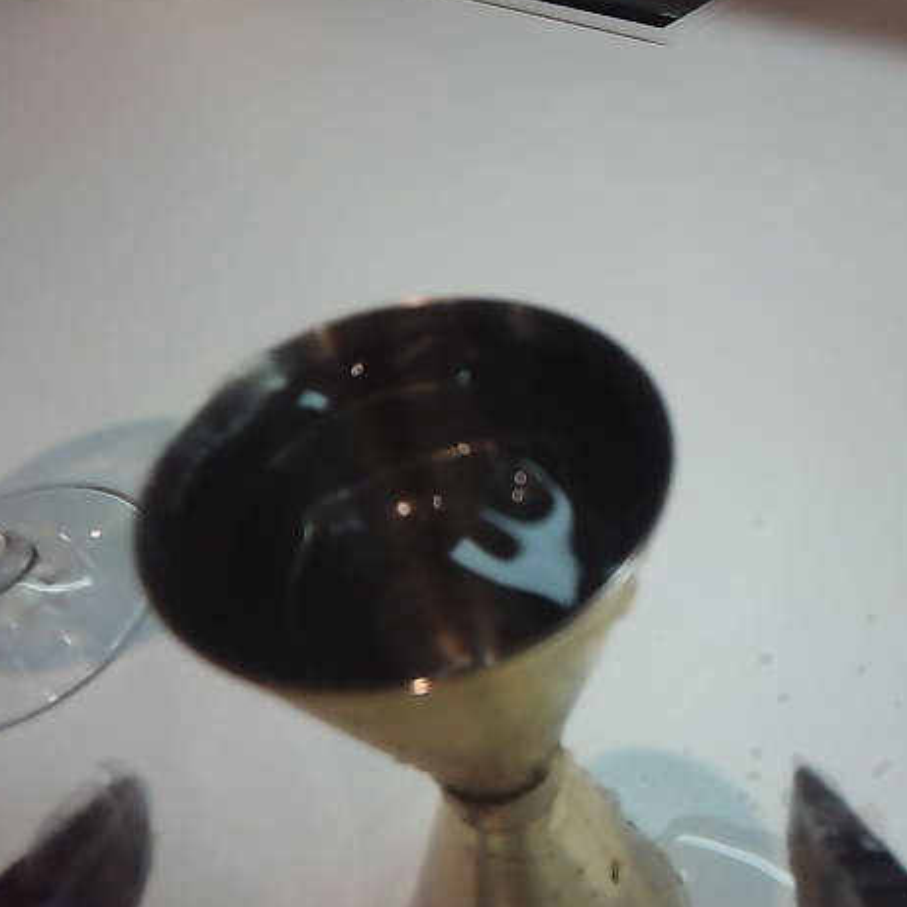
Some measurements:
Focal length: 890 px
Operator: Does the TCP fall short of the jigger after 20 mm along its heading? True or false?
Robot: False.
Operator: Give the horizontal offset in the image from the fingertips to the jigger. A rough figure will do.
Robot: 7 mm to the left or so.
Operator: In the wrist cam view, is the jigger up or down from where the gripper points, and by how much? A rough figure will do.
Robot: 27 mm up in the tool frame.
